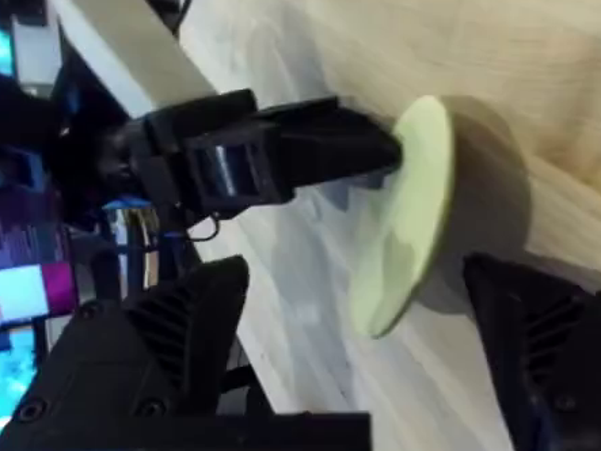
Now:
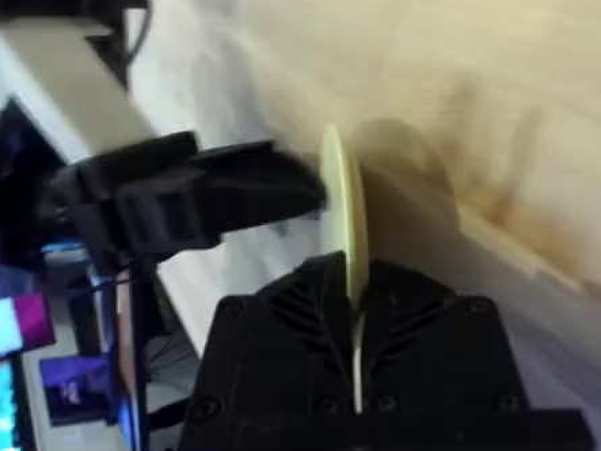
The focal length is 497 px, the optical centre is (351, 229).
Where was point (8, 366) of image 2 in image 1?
[32, 331]
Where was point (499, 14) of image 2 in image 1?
out of view
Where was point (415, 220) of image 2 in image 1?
[516, 200]
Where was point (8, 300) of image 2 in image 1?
[37, 267]
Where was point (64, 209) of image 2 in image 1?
[127, 165]
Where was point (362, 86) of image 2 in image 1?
[461, 50]
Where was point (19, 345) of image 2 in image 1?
[45, 311]
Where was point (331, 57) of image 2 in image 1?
[423, 19]
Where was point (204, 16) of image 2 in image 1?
out of view
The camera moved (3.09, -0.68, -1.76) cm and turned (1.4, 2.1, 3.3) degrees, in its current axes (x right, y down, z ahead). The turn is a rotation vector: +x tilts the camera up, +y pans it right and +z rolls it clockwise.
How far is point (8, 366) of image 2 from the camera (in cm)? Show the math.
Same point in image 1: (32, 331)
Lens distortion: small
Without the rotation = (32, 331) rotated by (-1.4, -2.1, -3.3) degrees = (11, 366)
Shift in x = 11 - 8 = 3 px, too small to triangulate
Depth ≈ 265.9 cm
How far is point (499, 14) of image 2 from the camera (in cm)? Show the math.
Same point in image 1: out of view, so can't triangulate
Depth ≈ 17.3 cm
